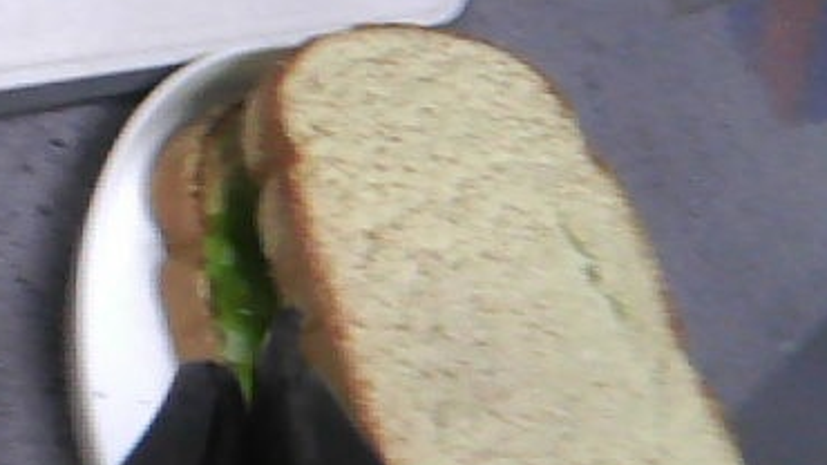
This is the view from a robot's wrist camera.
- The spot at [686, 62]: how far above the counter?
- 0.000m.
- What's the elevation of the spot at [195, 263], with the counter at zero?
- 0.018m.
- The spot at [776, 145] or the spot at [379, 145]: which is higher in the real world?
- The spot at [379, 145].
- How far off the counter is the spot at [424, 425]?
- 0.058m.
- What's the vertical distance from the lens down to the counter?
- 0.213m.
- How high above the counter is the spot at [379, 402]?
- 0.055m.
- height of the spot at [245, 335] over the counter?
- 0.023m.
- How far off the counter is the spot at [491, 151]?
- 0.062m.
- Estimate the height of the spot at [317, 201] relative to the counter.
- 0.051m.
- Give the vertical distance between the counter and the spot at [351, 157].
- 0.054m.
